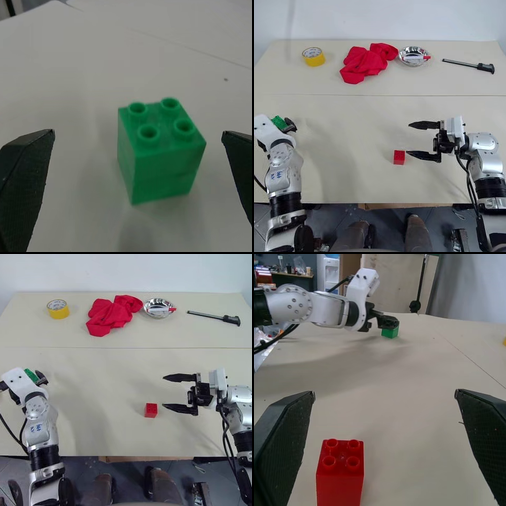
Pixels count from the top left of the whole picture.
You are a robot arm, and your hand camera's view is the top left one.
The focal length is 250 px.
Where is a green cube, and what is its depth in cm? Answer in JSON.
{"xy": [161, 148], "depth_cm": 10.9}
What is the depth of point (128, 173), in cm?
12.5
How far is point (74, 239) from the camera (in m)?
0.111
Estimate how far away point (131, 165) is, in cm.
11.6
